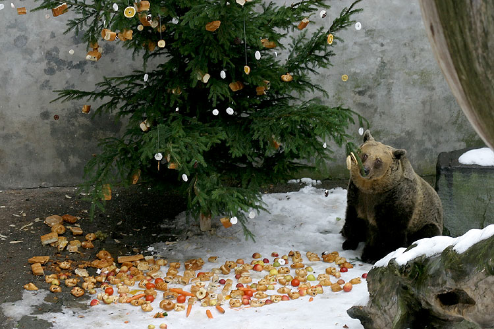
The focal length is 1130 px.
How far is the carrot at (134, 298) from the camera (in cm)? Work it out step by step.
Opposite edges: (125, 301), (144, 293)
True span ≈ 14.6 cm
Span in pixels = sqrt((144 - 125)^2 + (301 - 293)^2) = 21 px
Depth = focal length * true span / span in pixels = 1130 * 14.6 / 21 = 785.6 cm
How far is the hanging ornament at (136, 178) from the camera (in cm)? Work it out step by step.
Opposite edges: (138, 169), (133, 184)
True span ≈ 12.5 cm
Span in pixels = sqrt((138 - 133)^2 + (184 - 169)^2) = 16 px
Depth = focal length * true span / span in pixels = 1130 * 12.5 / 16 = 882.8 cm
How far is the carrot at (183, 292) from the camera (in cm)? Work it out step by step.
Opposite edges: (170, 288), (194, 296)
True span ≈ 18.2 cm
Span in pixels = sqrt((194 - 170)^2 + (296 - 288)^2) = 25 px
Depth = focal length * true span / span in pixels = 1130 * 18.2 / 25 = 822.6 cm
